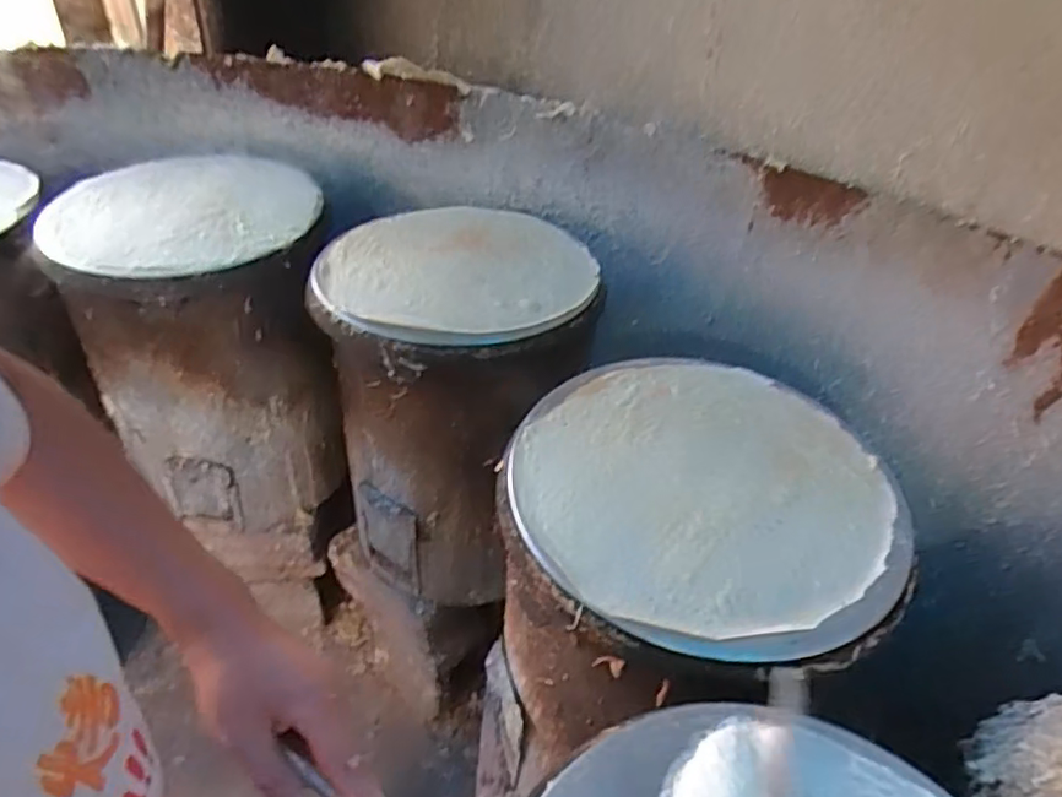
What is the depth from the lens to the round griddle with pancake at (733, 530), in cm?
70.8
